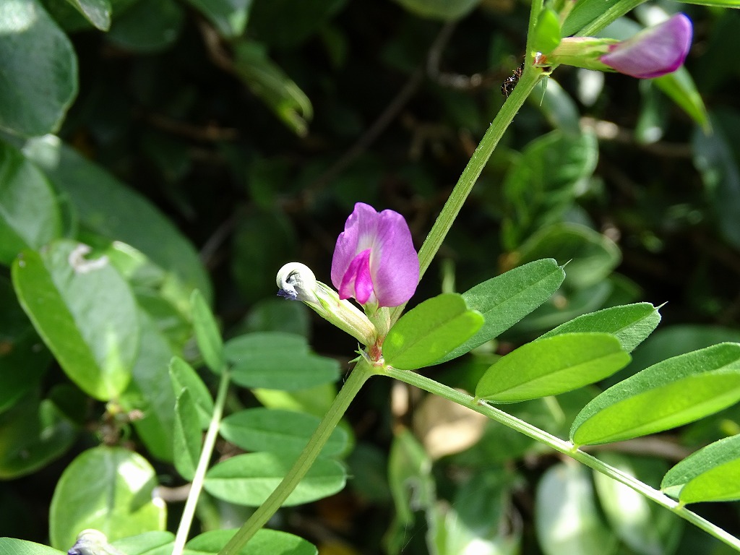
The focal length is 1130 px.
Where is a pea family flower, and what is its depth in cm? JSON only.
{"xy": [628, 52], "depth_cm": 13.3}
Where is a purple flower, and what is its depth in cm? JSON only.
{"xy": [375, 258], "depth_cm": 14.4}
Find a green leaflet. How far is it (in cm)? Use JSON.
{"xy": [552, 367], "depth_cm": 14.6}
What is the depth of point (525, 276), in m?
0.152
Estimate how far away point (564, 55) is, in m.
0.138
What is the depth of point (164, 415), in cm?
21.3
